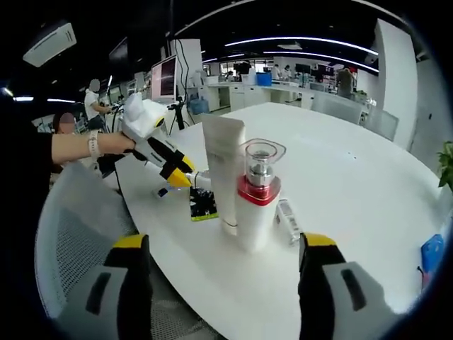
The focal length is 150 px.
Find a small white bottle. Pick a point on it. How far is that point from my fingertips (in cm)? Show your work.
Where the fingertips would meet: at (237, 230), depth: about 12.8 cm
Small white bottle: at (258, 185), depth: about 13.3 cm
Ahead = object depth - fingertip depth = 13.3 - 12.8 = 0.5 cm
Right of the fingertips: about 1.9 cm
Down from the fingertips: about -4.1 cm
Distance = sqrt(ahead^2 + right^2 + down^2) = sqrt(0.5^2 + 1.9^2 + (-4.1)^2) = 4.5 cm
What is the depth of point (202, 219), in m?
0.26
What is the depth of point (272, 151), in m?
0.12
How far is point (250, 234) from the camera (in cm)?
17.4
